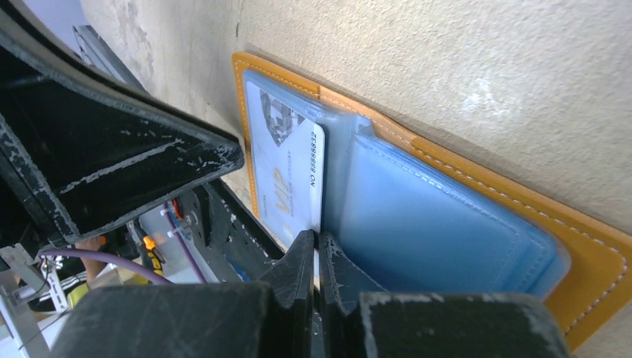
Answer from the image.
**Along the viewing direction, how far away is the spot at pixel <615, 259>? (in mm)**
Around 69 mm.

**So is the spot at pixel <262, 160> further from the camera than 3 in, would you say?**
yes

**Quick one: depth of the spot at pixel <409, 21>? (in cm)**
8.7 cm or so.

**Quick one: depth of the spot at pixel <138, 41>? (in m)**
The camera is 0.278 m from the spot at pixel <138, 41>.

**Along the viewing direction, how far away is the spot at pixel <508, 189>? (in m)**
Its depth is about 0.080 m.

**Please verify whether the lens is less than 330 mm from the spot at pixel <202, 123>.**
yes

